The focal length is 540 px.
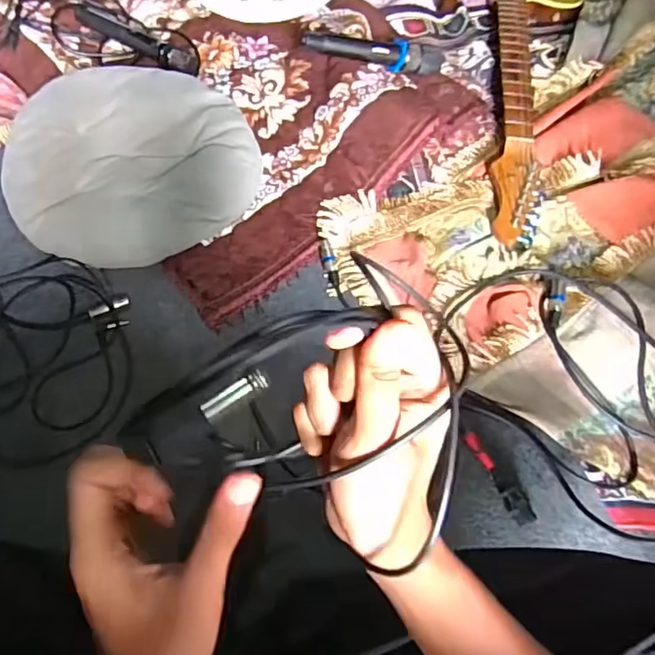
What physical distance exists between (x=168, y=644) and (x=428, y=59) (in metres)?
0.930

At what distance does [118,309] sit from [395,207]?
0.437m

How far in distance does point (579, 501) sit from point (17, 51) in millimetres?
1084

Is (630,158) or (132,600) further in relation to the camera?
(630,158)

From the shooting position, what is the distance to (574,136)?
87.1cm

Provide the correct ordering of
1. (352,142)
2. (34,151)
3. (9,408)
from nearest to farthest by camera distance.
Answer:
(9,408) < (34,151) < (352,142)

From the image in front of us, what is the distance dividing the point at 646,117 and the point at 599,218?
0.715ft

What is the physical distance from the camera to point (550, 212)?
2.657 feet

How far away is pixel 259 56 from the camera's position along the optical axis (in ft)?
3.024

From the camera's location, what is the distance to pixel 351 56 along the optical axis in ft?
2.858

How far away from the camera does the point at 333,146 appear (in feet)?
2.736

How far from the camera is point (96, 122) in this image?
2.434ft

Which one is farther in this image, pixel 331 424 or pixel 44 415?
pixel 44 415

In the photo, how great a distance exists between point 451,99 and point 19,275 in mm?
739

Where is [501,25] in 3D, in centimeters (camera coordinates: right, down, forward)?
(30.7, -54.6, 96.9)

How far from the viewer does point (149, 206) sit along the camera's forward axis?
0.727 metres

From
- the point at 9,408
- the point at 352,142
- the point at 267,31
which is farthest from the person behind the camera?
the point at 267,31

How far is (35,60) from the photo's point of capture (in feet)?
2.763

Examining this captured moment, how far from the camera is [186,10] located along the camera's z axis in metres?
0.981

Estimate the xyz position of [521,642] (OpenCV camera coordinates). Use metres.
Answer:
(0.100, 0.165, 0.308)

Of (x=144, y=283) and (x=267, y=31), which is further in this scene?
(x=267, y=31)

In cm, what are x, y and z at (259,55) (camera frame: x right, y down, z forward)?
(-12.6, -48.8, 92.3)

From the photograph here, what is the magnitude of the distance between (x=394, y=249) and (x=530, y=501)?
35.8 cm
